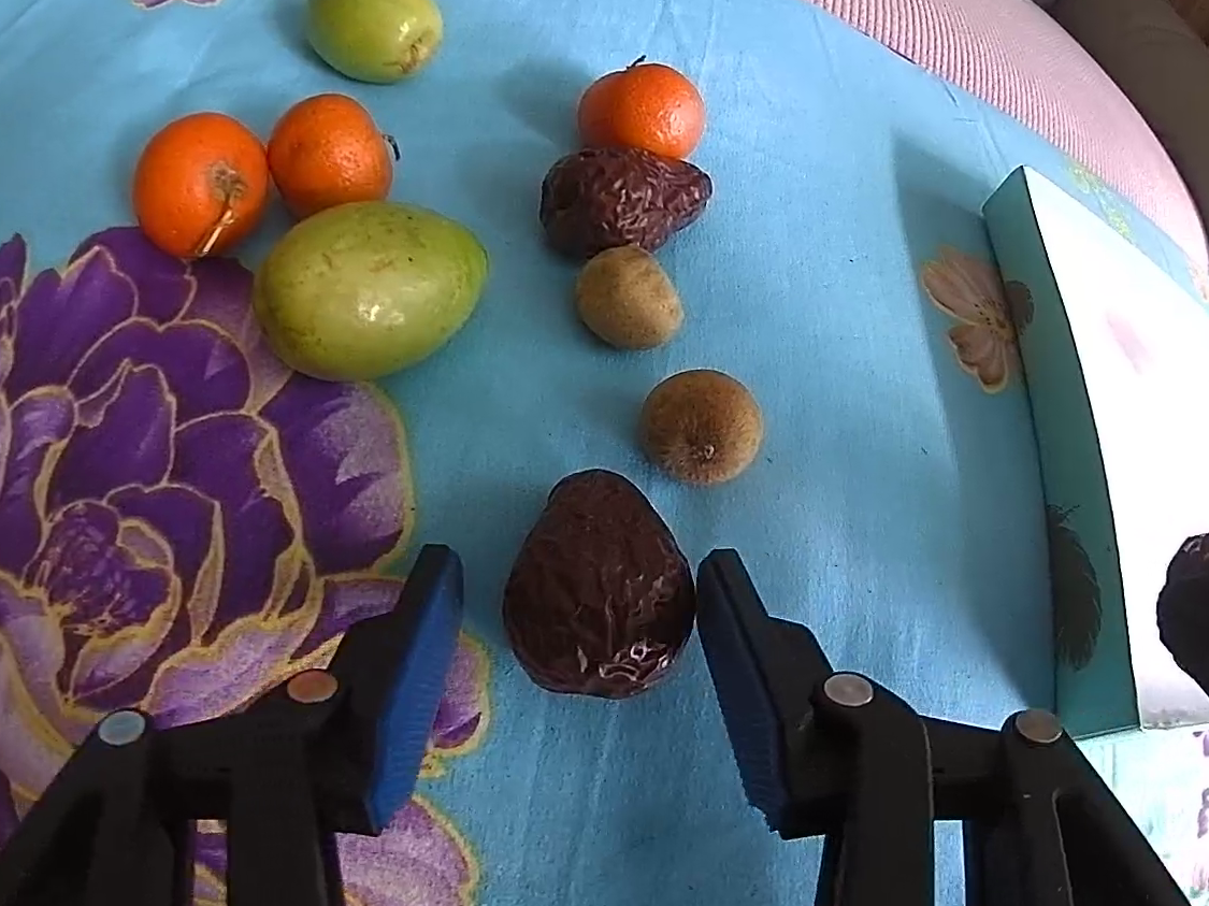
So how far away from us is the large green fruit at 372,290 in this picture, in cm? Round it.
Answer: approx. 12cm
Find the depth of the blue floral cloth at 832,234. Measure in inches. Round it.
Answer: approx. 8in
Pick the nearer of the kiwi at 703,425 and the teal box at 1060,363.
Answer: the kiwi
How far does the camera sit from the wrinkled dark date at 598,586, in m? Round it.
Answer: approx. 0.10m
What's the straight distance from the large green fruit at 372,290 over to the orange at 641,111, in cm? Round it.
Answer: approx. 10cm
